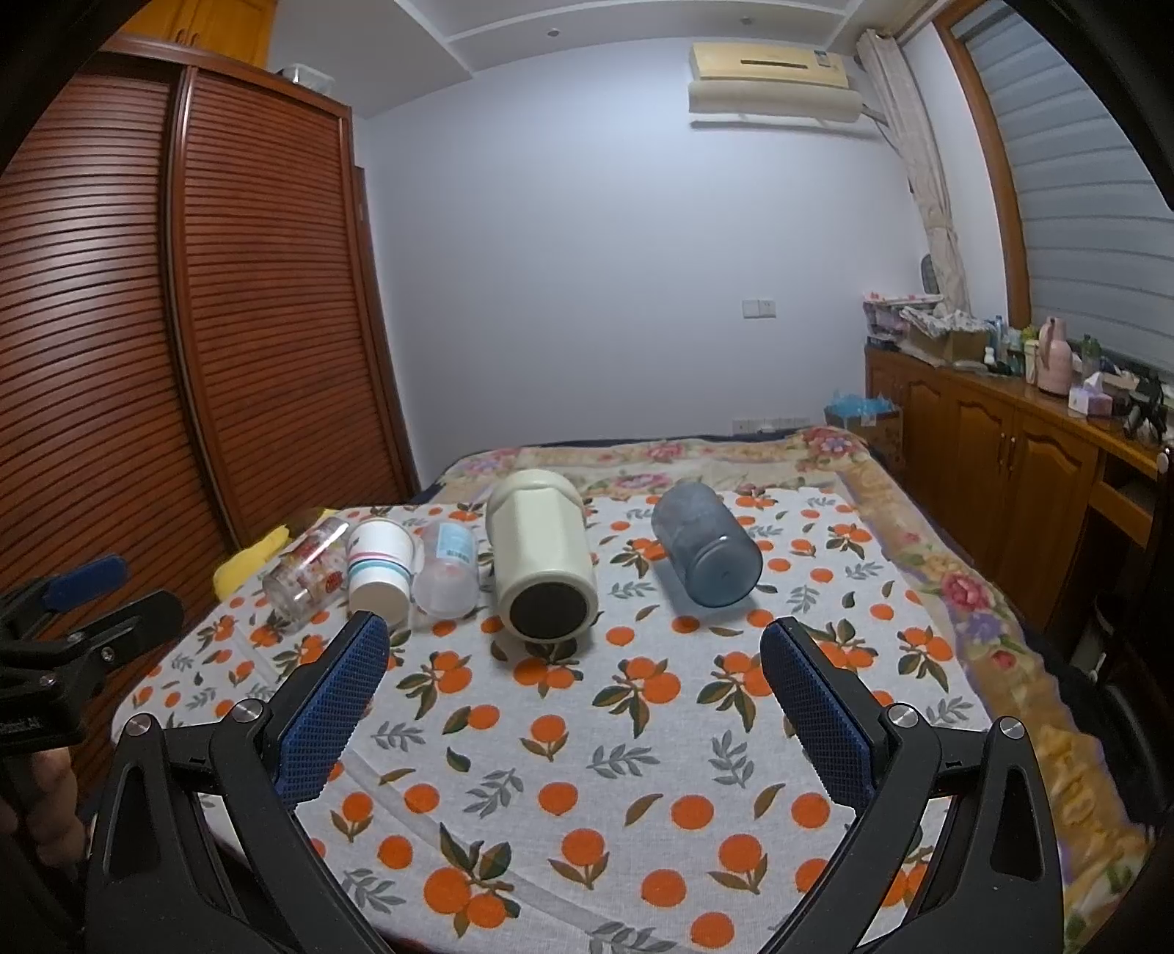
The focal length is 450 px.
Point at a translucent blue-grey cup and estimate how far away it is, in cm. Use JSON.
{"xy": [706, 544], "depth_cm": 31.2}
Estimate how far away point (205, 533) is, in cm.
72.6
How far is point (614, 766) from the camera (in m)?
0.213
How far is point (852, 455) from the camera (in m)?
1.154
